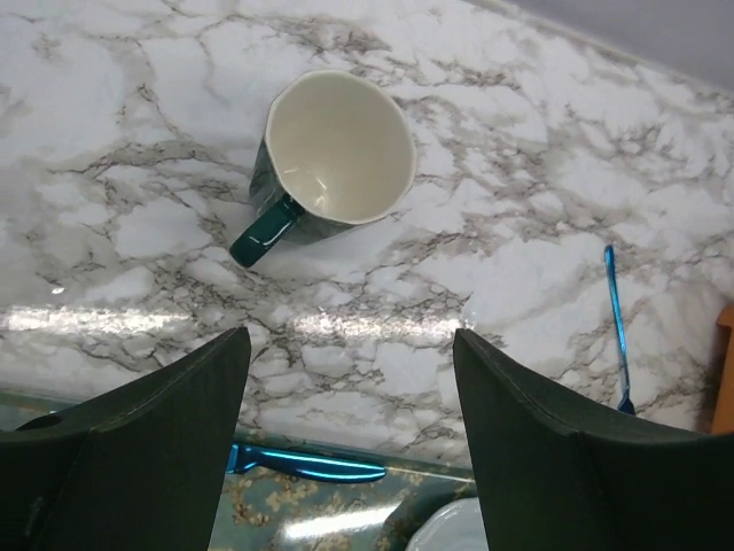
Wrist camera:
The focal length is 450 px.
From the camera, how far is the point at 171,457 (cm)?

9.3

Now determine: the point at 391,522 or the point at 525,510, which is farther from the camera?

point at 391,522

Is the separation between the point at 474,57 and the camera under 90 centimeters? (Y/N)

Y

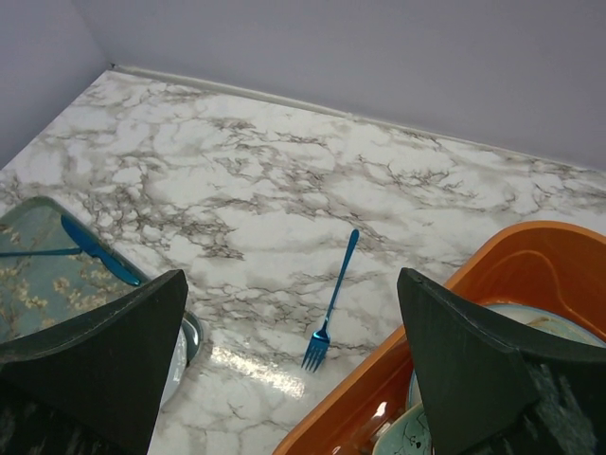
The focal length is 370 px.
From the camera, how far is the point at 582,333 (cm)?

33.5

Now determine: the point at 365,125 or the point at 344,274, which is farther from the camera?

point at 365,125

Is the separation between the point at 81,151 and the camera under 50 centimeters? (Y/N)

N

